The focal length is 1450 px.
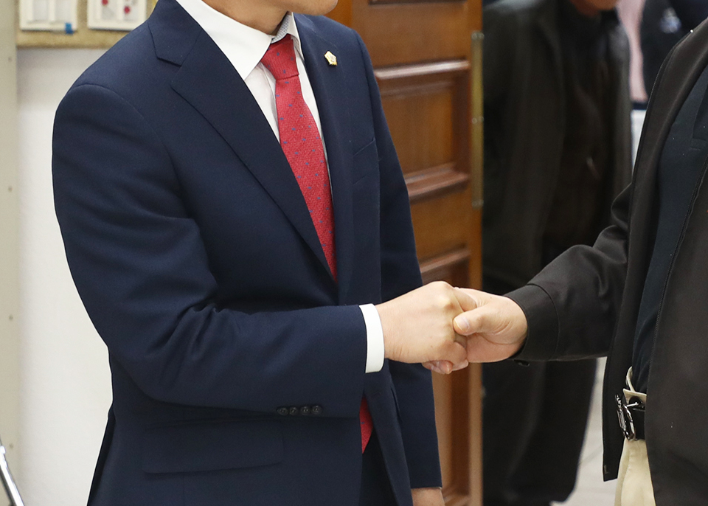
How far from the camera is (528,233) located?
3989 mm

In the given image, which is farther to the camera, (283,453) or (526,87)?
(526,87)

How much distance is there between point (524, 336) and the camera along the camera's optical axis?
2014 millimetres

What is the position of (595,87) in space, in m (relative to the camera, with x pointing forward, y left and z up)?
(4.15, -0.70, 0.48)

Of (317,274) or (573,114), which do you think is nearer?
(317,274)

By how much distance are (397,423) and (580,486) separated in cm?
311

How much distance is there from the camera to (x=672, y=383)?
170 centimetres

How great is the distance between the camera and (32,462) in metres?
3.55

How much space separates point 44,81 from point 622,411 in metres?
1.96

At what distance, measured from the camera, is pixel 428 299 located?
5.96 ft

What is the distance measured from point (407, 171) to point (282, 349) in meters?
1.78

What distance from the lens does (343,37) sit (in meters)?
2.07

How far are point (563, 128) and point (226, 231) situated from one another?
2.39 metres

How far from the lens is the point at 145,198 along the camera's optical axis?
1740 mm

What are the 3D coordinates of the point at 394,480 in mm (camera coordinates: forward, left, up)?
(1952, -55, -302)

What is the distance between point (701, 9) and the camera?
256 inches

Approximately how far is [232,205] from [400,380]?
45 centimetres

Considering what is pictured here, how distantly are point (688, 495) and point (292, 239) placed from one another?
1.88 feet

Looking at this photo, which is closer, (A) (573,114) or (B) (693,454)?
(B) (693,454)

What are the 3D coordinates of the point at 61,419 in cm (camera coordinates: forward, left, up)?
(350, 67, -38)

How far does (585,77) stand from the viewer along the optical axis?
13.5 ft
